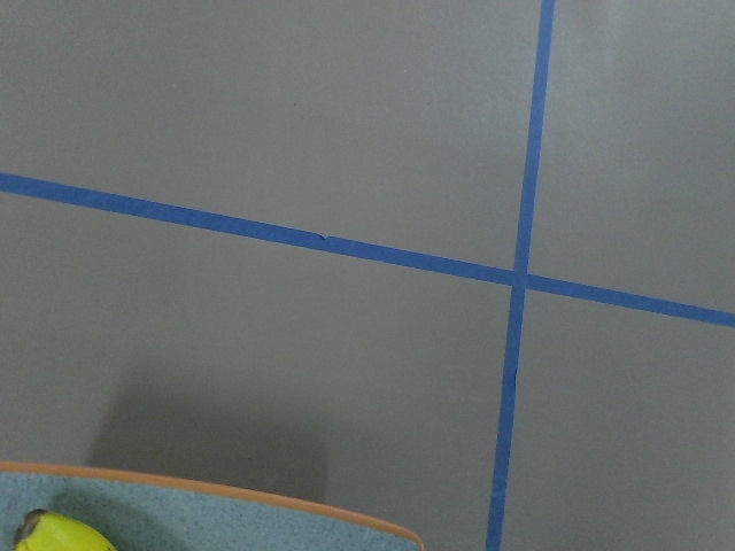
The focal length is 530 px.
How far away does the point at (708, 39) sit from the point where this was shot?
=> 0.419 metres.
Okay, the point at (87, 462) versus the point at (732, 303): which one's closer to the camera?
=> The point at (87, 462).
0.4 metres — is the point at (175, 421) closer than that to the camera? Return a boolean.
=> True
